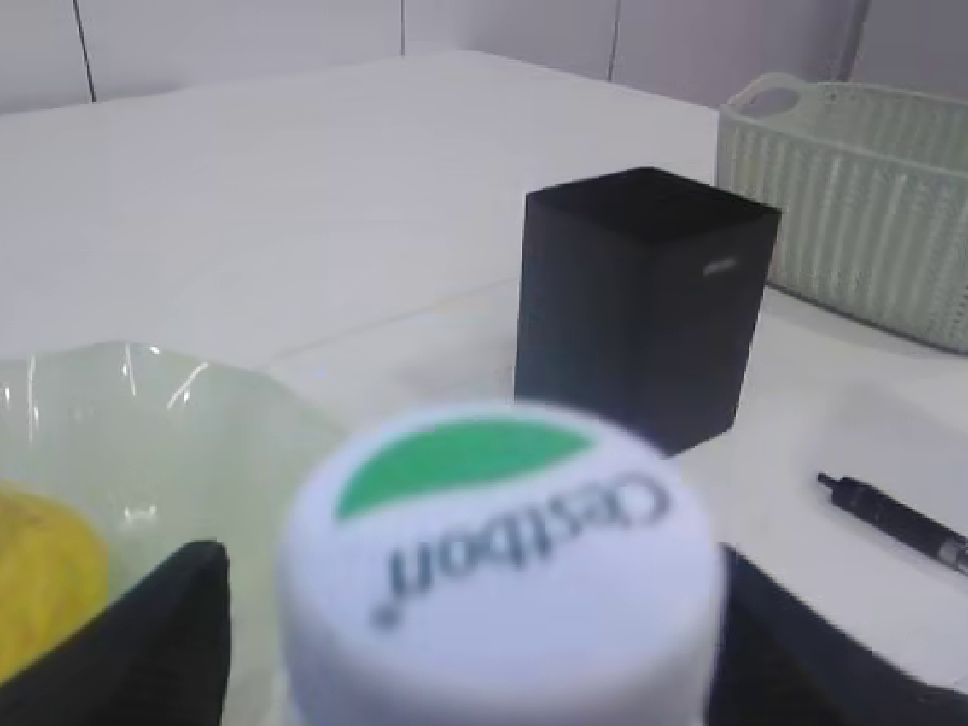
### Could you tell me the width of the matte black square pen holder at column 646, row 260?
About 0.097 m

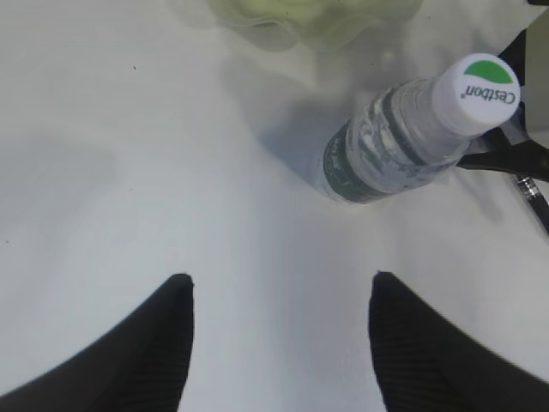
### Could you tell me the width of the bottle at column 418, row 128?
About 0.052 m

